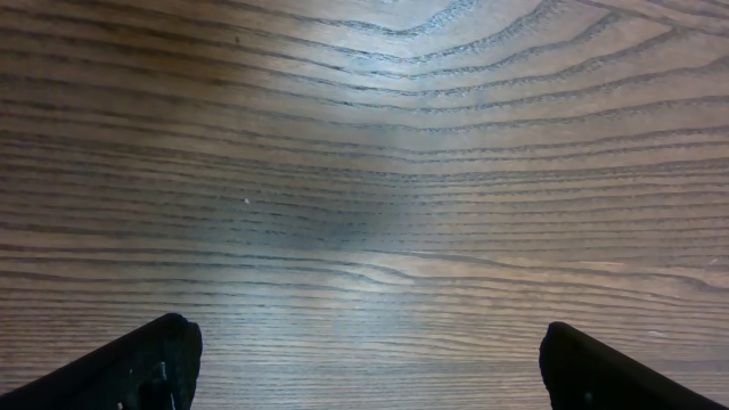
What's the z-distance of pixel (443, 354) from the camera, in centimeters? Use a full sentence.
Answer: The depth of pixel (443, 354) is 21.5 cm.
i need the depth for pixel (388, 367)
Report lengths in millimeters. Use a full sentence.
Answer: Along the camera's viewing axis, pixel (388, 367) is 211 mm out.
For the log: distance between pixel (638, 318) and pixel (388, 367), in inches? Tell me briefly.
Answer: Straight-line distance, pixel (638, 318) to pixel (388, 367): 6.4 in.
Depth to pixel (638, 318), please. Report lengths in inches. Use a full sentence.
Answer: The distance between the lens and pixel (638, 318) is 9.2 in.
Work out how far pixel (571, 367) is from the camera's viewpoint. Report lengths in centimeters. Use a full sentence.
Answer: Measured from the camera, pixel (571, 367) is 8.3 cm away.
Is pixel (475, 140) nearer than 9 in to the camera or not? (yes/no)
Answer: yes
